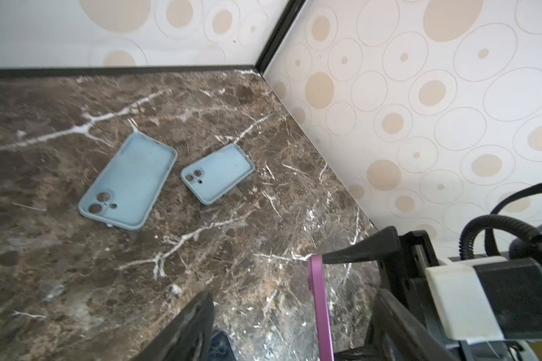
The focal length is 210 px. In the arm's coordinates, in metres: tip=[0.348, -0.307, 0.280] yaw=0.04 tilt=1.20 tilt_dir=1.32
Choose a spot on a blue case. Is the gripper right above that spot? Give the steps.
Blue case: at (127, 185)
Going straight down, the gripper lands at: (169, 333)
Gap right in the image ≈ -0.112 m
Gap up in the image ≈ 0.173 m
Image right, in the arm's axes = (cos(yaw), sin(yaw)) = (cos(0.04), sin(0.04)) = (0.999, 0.040)
Image up, in the arm's axes = (-sin(yaw), cos(yaw)) = (-0.040, 0.999)
Move = gap right × image right + gap up × image up = -0.112 × (0.999, 0.040) + 0.173 × (-0.040, 0.999) = (-0.119, 0.168) m
Target = tip + move = (0.348, -0.307) + (-0.119, 0.168) = (0.229, -0.139) m
Distance to move = √((-0.119)² + 0.168²) = 0.206 m
Lined up (within 0.02 m)? 0.206 ≥ 0.02, so no
